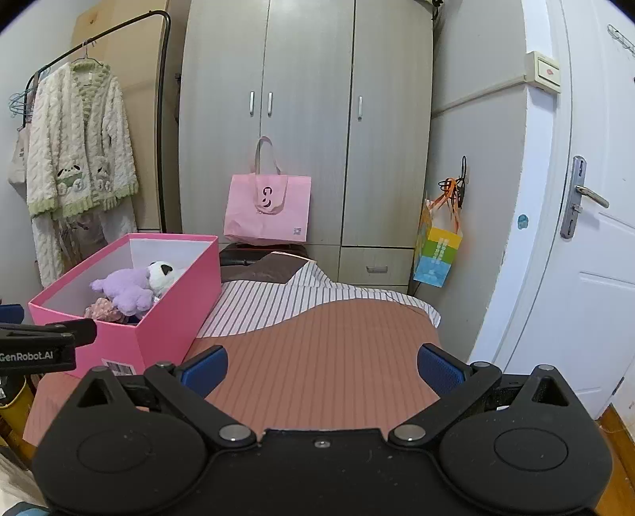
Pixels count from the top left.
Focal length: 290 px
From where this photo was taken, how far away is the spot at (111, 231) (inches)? 45.1
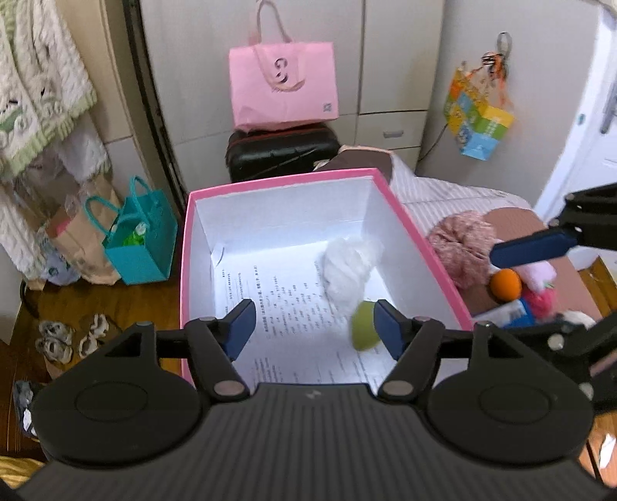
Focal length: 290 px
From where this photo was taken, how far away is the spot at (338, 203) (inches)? 13.0
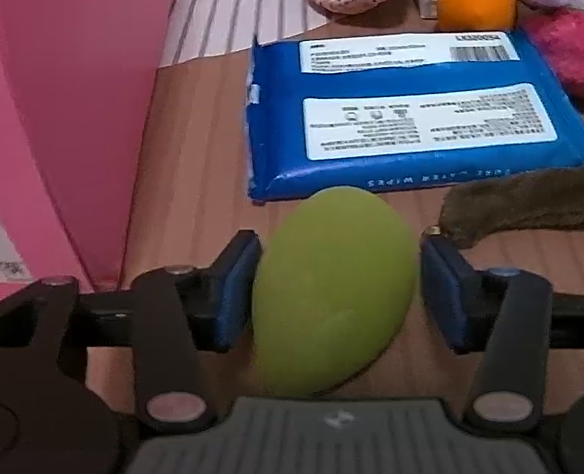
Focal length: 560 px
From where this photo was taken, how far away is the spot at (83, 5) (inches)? 5.4
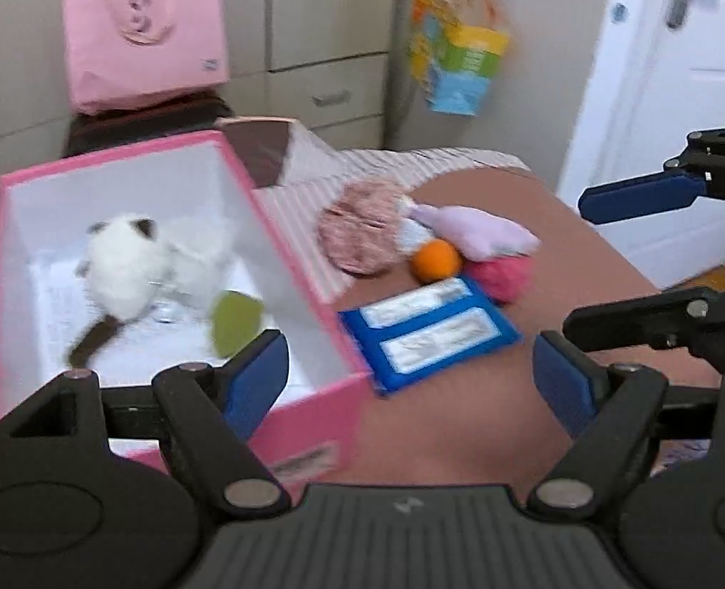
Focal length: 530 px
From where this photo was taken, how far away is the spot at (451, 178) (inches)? 24.2
